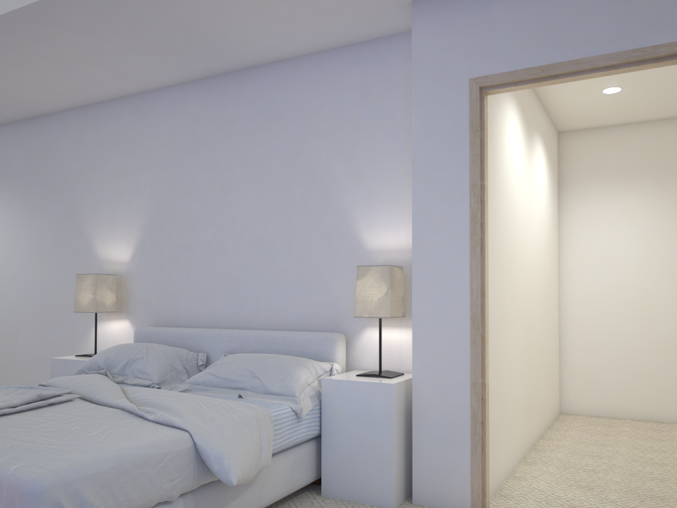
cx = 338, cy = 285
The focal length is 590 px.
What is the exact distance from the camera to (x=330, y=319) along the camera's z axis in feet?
11.4

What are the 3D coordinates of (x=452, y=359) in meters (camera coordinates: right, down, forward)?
(0.55, 0.35, 2.80)

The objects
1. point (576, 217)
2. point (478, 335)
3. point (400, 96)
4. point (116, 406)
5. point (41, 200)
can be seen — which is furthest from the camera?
point (576, 217)

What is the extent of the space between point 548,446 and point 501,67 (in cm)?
257

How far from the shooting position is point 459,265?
2791 millimetres

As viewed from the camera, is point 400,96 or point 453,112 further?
point 400,96

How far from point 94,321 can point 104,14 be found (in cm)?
225

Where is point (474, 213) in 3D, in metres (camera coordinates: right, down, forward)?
(0.64, -0.34, 2.76)

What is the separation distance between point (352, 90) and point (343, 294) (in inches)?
46.9

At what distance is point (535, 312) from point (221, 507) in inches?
105

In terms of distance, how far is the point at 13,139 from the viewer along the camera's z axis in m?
4.95

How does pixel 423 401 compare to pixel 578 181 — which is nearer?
pixel 423 401

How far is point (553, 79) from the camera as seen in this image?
2630mm

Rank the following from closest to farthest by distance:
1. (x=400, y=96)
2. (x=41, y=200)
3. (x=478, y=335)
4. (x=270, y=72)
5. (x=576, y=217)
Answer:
(x=478, y=335) < (x=400, y=96) < (x=270, y=72) < (x=41, y=200) < (x=576, y=217)

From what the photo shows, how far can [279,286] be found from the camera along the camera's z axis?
11.9ft

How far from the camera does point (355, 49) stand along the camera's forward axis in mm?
3421

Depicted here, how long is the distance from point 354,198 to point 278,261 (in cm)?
64

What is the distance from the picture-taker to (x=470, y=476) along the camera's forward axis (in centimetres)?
275

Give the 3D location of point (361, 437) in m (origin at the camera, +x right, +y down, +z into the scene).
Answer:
(0.12, 0.75, 2.89)

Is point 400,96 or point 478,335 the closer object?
point 478,335

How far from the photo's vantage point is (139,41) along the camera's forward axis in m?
3.40

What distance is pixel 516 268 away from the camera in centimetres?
359

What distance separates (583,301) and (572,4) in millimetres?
3091
